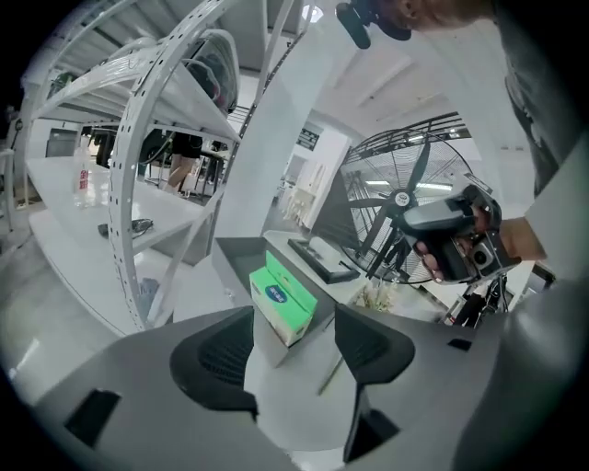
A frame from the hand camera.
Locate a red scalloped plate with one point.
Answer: I'd need a view that shows the red scalloped plate, and this one doesn't.
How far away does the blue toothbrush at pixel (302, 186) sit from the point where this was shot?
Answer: There isn't a blue toothbrush in this view.
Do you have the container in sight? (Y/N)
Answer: Y.
